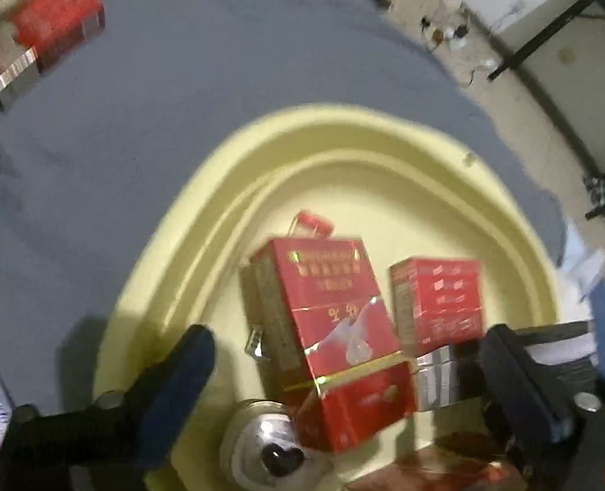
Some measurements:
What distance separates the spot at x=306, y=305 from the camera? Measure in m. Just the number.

0.137

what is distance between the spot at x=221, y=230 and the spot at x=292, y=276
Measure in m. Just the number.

0.038

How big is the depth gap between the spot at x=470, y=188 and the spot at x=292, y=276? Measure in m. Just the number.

0.058

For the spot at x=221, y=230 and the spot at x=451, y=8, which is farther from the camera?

spot at x=451, y=8

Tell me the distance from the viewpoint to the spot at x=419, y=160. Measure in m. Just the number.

0.190

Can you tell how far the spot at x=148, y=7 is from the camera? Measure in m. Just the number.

0.185

